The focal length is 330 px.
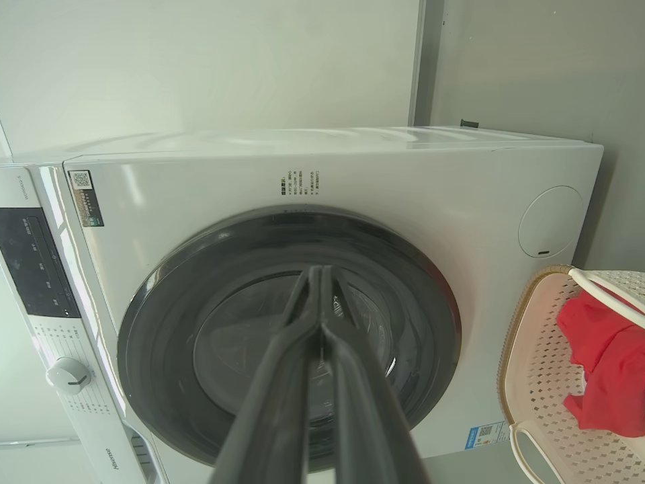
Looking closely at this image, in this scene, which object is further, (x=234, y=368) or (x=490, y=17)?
(x=490, y=17)

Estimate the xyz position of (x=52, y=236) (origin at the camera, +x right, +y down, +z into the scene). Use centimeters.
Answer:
(-37.2, -0.7, 46.9)

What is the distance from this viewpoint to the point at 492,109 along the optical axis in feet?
2.502

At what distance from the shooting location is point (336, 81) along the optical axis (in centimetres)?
102.0

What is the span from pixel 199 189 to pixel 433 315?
0.365 m

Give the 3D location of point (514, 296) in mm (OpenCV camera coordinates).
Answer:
(304, 86, 505)

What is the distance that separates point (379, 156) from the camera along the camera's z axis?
438mm

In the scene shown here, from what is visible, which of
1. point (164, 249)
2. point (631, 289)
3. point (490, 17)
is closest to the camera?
point (631, 289)

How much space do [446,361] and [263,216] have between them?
35.2 cm

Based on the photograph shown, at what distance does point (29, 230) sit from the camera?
0.472 metres

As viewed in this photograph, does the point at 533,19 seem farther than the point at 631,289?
Yes

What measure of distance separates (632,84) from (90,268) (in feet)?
2.555

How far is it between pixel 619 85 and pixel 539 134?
17.1 cm

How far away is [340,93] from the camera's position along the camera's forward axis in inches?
40.72

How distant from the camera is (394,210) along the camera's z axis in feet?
1.499

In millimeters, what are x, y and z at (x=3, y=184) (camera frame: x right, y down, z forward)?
(-429, -77, 457)

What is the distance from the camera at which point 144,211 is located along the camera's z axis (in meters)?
0.443

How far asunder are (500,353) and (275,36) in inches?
38.06

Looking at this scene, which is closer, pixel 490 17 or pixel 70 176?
pixel 70 176

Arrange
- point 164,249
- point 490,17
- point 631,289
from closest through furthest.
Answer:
1. point 631,289
2. point 164,249
3. point 490,17

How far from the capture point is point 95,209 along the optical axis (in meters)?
0.443

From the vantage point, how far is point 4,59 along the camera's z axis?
0.930m

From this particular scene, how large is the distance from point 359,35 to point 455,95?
0.319 metres
